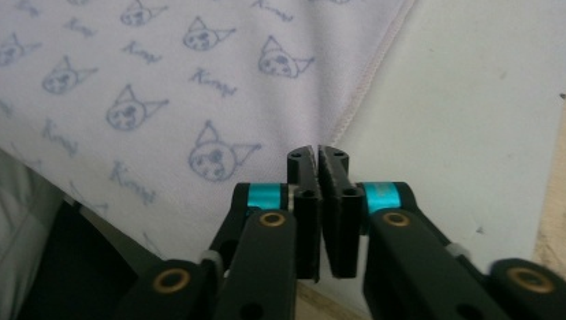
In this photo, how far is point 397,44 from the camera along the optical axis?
0.154 metres

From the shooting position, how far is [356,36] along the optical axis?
0.159 metres

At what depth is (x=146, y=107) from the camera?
14.1 centimetres

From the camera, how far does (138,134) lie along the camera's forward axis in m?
0.132

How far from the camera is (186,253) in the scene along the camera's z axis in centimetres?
10.6

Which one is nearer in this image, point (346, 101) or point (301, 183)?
point (301, 183)

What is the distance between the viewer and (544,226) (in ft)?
0.339

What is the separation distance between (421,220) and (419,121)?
0.244ft

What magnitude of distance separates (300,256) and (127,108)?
11.3 centimetres

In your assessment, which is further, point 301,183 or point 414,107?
point 414,107

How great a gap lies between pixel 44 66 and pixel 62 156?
66 millimetres

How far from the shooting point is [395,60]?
0.486ft

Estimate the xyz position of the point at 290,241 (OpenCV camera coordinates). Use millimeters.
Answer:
(2, 17, 62)

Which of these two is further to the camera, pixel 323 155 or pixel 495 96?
pixel 495 96

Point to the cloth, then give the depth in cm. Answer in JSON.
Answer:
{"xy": [130, 80], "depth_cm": 15.6}

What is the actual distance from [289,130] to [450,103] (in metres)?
0.075

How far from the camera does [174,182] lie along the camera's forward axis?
117mm

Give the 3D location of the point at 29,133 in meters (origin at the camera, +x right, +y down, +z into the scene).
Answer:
(-0.130, -0.014, 0.152)
